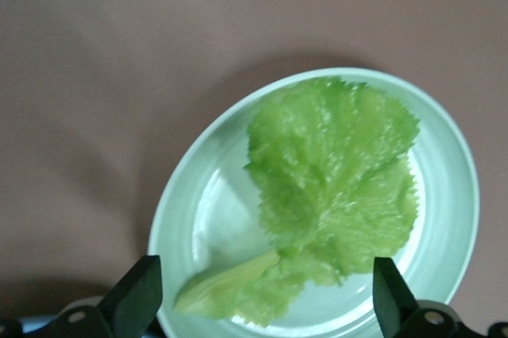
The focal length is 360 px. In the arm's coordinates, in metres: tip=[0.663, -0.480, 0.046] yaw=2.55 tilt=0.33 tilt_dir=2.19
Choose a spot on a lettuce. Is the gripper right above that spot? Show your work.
Lettuce: pixel (331, 139)
Spot straight below the gripper: (248, 237)
Gap right in the image ≈ 0.046 m
Gap up in the image ≈ 0.055 m
Image right, in the arm's axes = (cos(yaw), sin(yaw)) = (cos(2.55), sin(2.55)) = (-0.830, 0.558)
Image up, in the arm's axes = (-sin(yaw), cos(yaw)) = (-0.558, -0.830)
Move = gap right * image right + gap up * image up = 0.046 * (-0.830, 0.558) + 0.055 * (-0.558, -0.830) = (-0.069, -0.020) m
Target = tip + move = (0.663, -0.480) + (-0.069, -0.020) = (0.594, -0.500) m
Distance to move = sqrt((-0.069)^2 + (-0.020)^2) = 0.072 m
Lined up (within 0.02 m)? 0.072 >= 0.02, so no
